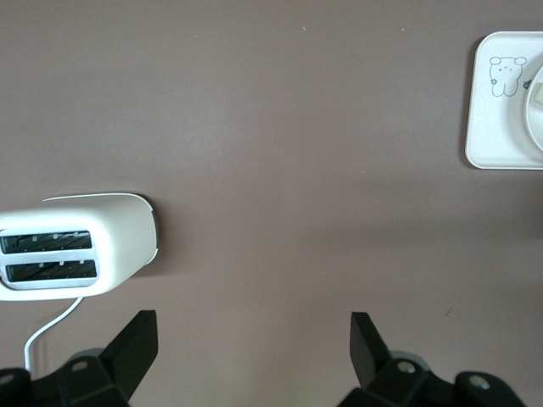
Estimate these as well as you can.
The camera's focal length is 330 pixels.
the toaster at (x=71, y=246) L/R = left
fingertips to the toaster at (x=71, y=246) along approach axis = 304 millimeters
